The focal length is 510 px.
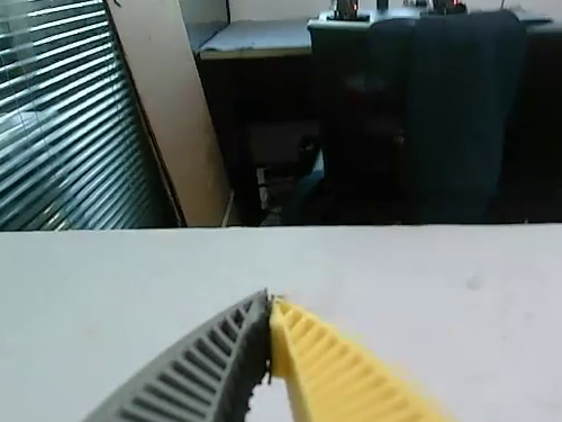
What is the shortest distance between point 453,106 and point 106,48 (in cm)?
78.7

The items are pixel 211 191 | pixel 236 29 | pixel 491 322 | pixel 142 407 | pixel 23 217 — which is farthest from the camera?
pixel 236 29

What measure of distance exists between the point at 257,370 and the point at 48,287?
0.450 meters

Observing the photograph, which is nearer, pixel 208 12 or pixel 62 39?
pixel 62 39

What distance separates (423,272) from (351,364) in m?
0.380

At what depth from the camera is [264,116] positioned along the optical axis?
5.773 ft

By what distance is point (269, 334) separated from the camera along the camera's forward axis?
117 millimetres

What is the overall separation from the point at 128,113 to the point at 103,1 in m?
0.234

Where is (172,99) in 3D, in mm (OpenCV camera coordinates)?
(-268, -275, 1260)

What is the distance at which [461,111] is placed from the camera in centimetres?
51.6

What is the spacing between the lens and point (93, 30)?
101.5 centimetres

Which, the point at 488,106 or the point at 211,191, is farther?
the point at 211,191

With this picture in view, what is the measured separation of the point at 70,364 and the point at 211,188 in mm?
1130

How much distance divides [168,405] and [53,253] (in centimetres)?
52.1

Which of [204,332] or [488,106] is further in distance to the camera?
[488,106]

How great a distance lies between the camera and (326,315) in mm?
421

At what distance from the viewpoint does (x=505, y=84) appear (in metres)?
0.513

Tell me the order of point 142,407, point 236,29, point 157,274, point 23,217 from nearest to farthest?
point 142,407, point 157,274, point 23,217, point 236,29

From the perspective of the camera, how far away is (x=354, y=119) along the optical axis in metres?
0.633

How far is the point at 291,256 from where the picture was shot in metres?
0.505

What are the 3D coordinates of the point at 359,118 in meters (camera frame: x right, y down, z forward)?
(0.098, -0.115, 0.626)

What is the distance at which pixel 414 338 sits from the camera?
38.7 centimetres

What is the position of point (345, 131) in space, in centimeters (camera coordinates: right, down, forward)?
(8.5, -10.5, 66.1)
